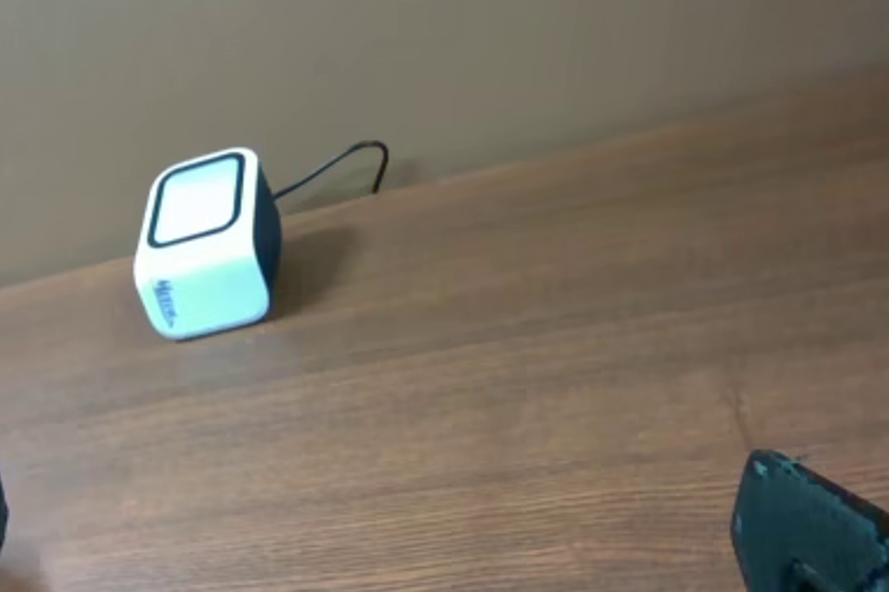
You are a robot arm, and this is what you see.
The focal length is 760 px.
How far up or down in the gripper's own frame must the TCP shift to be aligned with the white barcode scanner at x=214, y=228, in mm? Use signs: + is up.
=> -156
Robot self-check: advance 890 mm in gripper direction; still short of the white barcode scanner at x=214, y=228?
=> No.
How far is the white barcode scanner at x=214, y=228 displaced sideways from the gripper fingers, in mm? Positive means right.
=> -108
